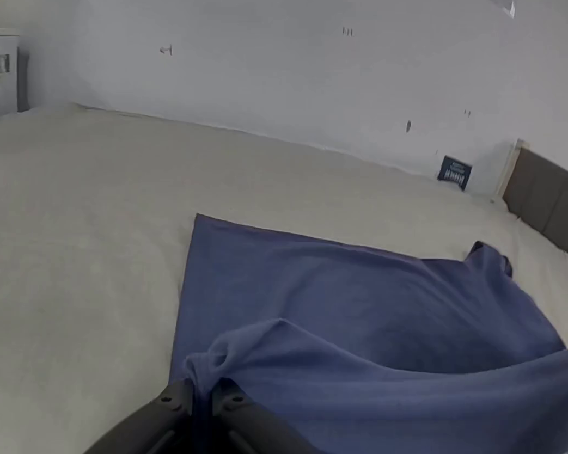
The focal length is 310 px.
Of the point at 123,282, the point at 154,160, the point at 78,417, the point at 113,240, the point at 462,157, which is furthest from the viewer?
the point at 462,157

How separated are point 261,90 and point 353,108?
1.179 ft

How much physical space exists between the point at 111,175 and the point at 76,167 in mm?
77

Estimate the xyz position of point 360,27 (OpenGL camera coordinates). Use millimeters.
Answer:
(330, 740, -1014)

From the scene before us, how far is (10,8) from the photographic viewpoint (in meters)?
0.742

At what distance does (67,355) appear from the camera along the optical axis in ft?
0.595

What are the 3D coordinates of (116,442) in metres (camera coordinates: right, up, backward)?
(-0.038, -0.054, -0.055)

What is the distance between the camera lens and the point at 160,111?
108.0 cm

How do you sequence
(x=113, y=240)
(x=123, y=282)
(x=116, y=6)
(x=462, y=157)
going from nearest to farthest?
(x=123, y=282), (x=113, y=240), (x=116, y=6), (x=462, y=157)

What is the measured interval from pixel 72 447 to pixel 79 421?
0.020m

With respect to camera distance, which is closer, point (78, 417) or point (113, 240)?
point (78, 417)

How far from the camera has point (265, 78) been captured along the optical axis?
1.072 metres

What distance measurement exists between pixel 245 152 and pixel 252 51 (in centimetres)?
52.2

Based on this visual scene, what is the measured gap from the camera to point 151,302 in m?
0.258

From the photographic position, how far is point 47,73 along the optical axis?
3.028 feet

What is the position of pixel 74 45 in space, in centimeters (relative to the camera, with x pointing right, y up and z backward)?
(-77.1, 75.5, -89.9)

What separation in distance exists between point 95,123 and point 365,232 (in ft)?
2.515

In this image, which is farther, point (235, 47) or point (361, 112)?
point (361, 112)

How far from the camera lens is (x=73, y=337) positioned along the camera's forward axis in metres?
0.197

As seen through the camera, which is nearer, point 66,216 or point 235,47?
point 66,216

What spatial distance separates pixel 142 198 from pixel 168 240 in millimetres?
117

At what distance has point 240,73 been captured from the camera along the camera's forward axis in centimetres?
105.5

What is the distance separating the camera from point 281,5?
3.130 feet
